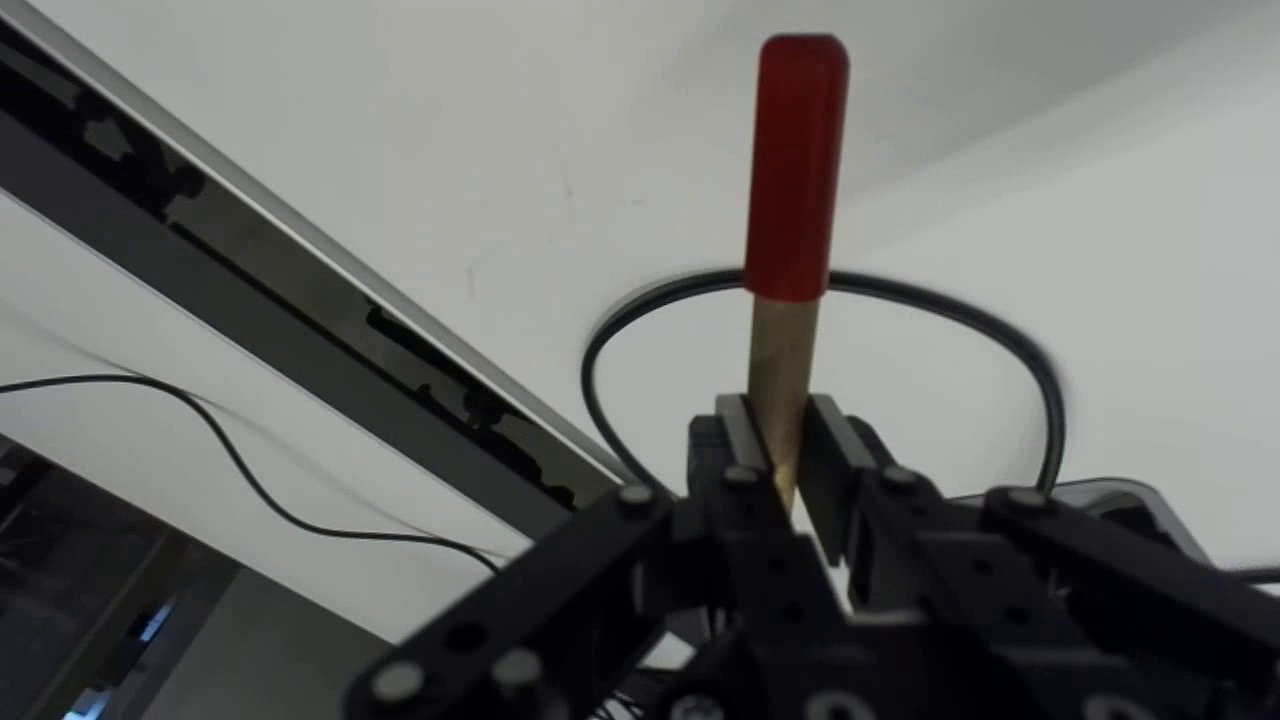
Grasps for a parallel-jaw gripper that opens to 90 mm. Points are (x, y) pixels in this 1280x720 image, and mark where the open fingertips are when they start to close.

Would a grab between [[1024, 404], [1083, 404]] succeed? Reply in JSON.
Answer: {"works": true}

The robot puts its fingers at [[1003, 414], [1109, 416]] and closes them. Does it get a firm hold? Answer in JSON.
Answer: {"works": true}

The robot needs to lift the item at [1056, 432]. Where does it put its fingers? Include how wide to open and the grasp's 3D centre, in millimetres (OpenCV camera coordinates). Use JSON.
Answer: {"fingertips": [[1016, 411], [1095, 409]], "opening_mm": 29, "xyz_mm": [172, 21, 305]}

